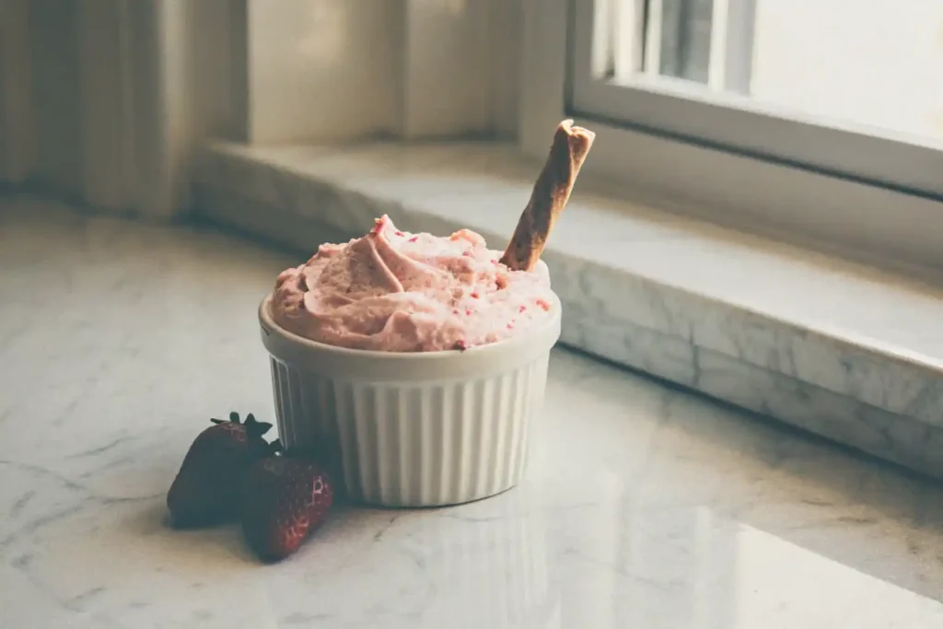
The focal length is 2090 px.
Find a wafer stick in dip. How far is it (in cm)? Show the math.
Position in the image: (548, 195)
Edge pixels: (514, 269), (580, 127)
Span in pixels = sqrt((580 - 514)^2 + (269 - 127)^2) = 157 px
Physical span ≈ 4.9 cm
Distance = focal length * physical span / span in pixels = 2090 * 4.9 / 157 = 65.2 cm
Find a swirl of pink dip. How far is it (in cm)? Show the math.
Position in the image: (410, 294)
Edge pixels: (274, 294), (552, 291)
Span in pixels = sqrt((552 - 274)^2 + (294 - 291)^2) = 278 px
Physical span ≈ 8.4 cm
Distance = focal length * physical span / span in pixels = 2090 * 8.4 / 278 = 63.2 cm
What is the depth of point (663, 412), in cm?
71.9
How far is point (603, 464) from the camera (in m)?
0.680
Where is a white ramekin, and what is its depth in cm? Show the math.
Position in the image: (411, 411)
Edge pixels: (275, 400), (530, 420)
Span in pixels = sqrt((530 - 275)^2 + (420 - 400)^2) = 256 px
Physical span ≈ 7.8 cm
Distance = focal length * physical span / span in pixels = 2090 * 7.8 / 256 = 63.7 cm
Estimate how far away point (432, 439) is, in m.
0.632
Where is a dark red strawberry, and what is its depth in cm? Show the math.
Position in the image: (216, 471)
Edge pixels: (180, 526), (253, 416)
Span in pixels = sqrt((253 - 180)^2 + (526 - 416)^2) = 132 px
Physical span ≈ 4.0 cm
Distance = focal length * physical span / span in pixels = 2090 * 4.0 / 132 = 63.3 cm
